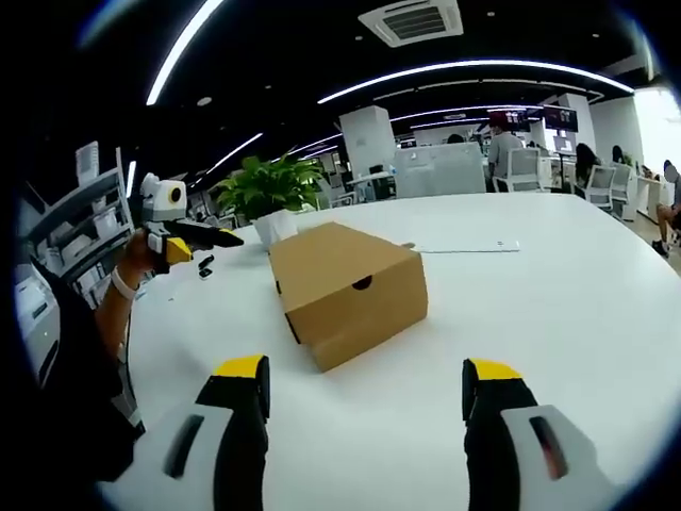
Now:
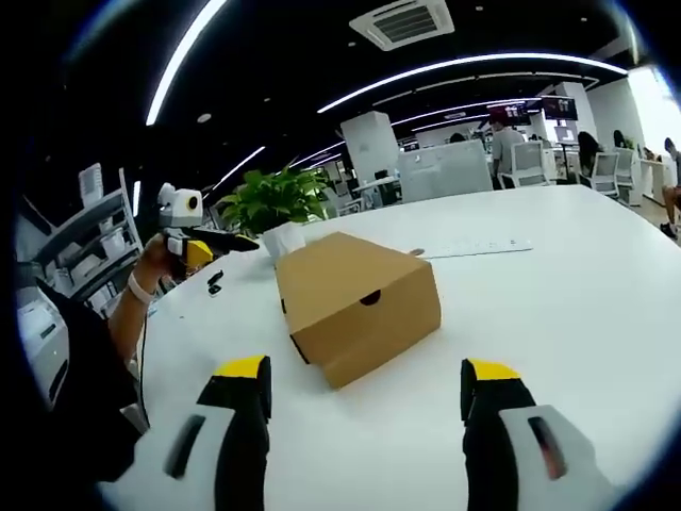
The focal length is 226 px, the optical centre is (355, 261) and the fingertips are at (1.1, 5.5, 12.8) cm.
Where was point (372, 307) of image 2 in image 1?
[364, 292]
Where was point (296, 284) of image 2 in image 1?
[289, 268]
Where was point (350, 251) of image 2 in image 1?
[343, 240]
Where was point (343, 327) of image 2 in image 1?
[335, 309]
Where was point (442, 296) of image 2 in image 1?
[429, 289]
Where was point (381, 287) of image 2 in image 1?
[373, 273]
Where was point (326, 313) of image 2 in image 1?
[319, 295]
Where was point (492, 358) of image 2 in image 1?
[490, 356]
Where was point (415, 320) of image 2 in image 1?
[404, 308]
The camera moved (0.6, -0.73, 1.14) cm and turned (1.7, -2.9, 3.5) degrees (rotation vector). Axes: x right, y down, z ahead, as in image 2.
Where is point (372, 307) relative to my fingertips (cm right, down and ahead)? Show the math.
Match in image 1: (364, 292)
Lens distortion: small
Corrected for the turn = (364, 292) rotated by (-1.7, 2.9, -3.5) degrees = (378, 298)
Shift in y = 298 − 307 = -9 px, too small to triangulate
Depth by eye ≈ 21.1 cm
Right of the camera = (x − centre x) × depth ÷ focal length = (372 − 355) × 21.1 ÷ 226 = 1.6 cm
Down from the camera = (y − centre y) × depth ÷ focal length = (307 − 261) × 21.1 ÷ 226 = 4.3 cm
Offset = (right, down, depth) − fingertips = (1.6, 4.3, 21.1) − (1.1, 5.5, 12.8) = (0.5, -1.2, 8.3) cm
Is that point where the fingertips would close? no
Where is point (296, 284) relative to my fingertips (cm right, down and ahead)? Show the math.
Match in image 1: (289, 268)
Lens distortion: small
Corrected for the turn = (289, 268) rotated by (-1.7, 2.9, -3.5) degrees = (302, 278)
Shift in x = 302 − 296 = 6 px, too small to triangulate
Depth by eye ≈ 29.0 cm
Right of the camera ≈ -7.9 cm
Down from the camera ≈ 3.1 cm
Offset = (right, down, depth) − fingertips = (-7.9, 3.1, 29.0) − (1.1, 5.5, 12.8) = (-9.0, -2.4, 16.2) cm
Is that point where the fingertips would close? no
